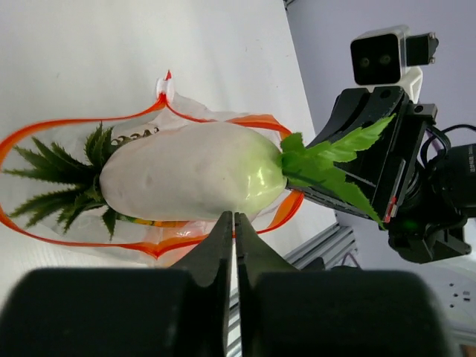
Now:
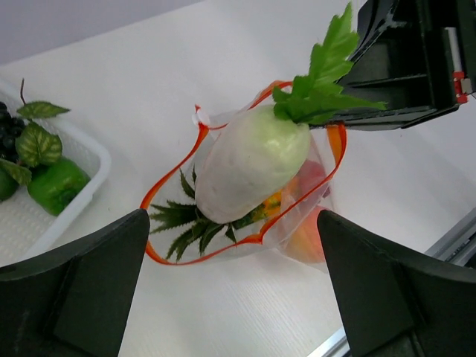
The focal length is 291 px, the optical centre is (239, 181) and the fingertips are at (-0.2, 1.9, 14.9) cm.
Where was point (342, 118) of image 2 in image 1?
[309, 191]
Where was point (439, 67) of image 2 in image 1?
[386, 186]
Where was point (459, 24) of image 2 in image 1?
[409, 161]
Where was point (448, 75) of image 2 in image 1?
[389, 197]
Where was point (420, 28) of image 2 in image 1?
[388, 146]
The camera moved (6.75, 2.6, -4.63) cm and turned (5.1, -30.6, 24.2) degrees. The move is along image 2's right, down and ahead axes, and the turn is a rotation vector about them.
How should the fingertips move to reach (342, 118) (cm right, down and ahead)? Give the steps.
Same point in image 1: (309, 191)
Lens distortion: small
With the camera's turn undone = (309, 191) rotated by (-5.1, 30.6, -24.2) degrees = (519, 144)
Disparity in x = 519 - 342 = 177 px
Pixels from centre = 519 - 239 = 280 px
Depth = (focal length × move right - pixels from centre × move ahead) / disparity = (291 × 6.75 - 280 × (-4.63)) / 177 = (1964.25 - (-1296.4)) / 177 = 3260.65 / 177 = 18.4 cm
Right of the camera = (x - centre x) × depth / focal length = (342 - 239) × 18.4 / 291 = 6.5 cm
Down from the camera = (y - centre y) × depth / focal length = (118 - 181) × 18.4 / 291 = -4.0 cm
Offset = (right, down, depth) - fingertips = (6.5, -4.0, 18.4) - (-0.2, 1.9, 14.9) = (6.7, -5.9, 3.5) cm
Is that point where the fingertips would close? no
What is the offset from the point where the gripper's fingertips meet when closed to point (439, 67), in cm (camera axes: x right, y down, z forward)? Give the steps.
Same point in image 1: (386, 186)
Lens distortion: small
With the camera's turn undone = (386, 186) rotated by (-5.1, 30.6, -24.2) degrees = (669, 77)
Disparity in x = 669 - 439 = 230 px
Pixels from centre = 669 - 239 = 430 px
Depth = (focal length × move right - pixels from centre × move ahead) / disparity = (291 × 6.75 - 430 × (-4.63)) / 230 = (1964.25 - (-1990.9)) / 230 = 3955.15 / 230 = 17.2 cm
Right of the camera ≈ 12.1 cm
Down from the camera ≈ -6.8 cm
Offset = (right, down, depth) - fingertips = (12.1, -6.8, 17.2) - (-0.2, 1.9, 14.9) = (12.3, -8.7, 2.3) cm
Is that point where the fingertips would close? no
